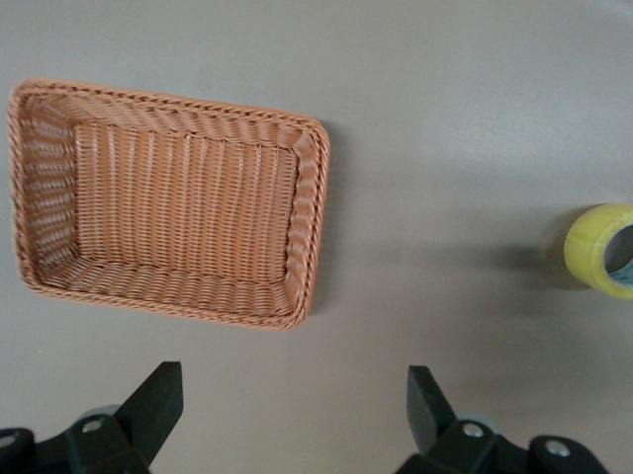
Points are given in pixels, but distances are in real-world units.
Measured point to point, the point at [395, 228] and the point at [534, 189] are 7 inches apart.
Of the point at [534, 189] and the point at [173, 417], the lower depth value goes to the point at [173, 417].
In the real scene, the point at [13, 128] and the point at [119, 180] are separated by 4 inches, point to point.
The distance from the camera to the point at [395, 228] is 19 inches.
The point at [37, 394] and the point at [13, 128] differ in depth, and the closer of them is the point at [13, 128].
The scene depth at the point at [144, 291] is 18 inches.
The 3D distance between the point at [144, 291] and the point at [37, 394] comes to 10 inches.
